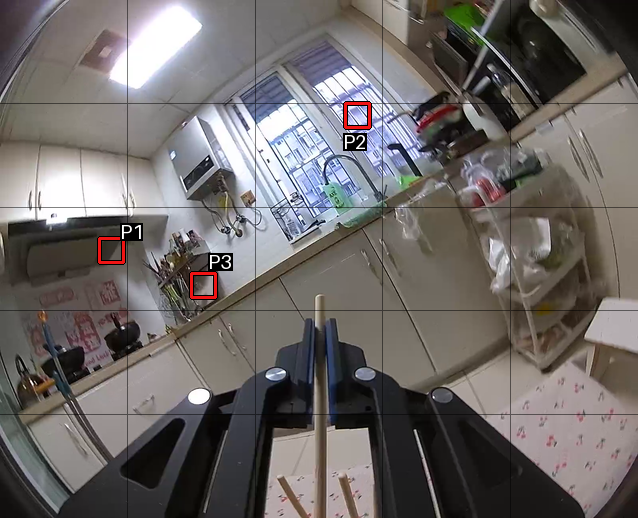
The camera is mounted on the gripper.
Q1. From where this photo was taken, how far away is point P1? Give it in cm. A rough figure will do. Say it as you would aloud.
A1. One hundred eighteen centimetres.

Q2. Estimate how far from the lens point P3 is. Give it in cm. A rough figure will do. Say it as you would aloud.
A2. One hundred forty-eight centimetres.

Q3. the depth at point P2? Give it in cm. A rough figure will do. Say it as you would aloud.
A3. One hundred thirty centimetres.

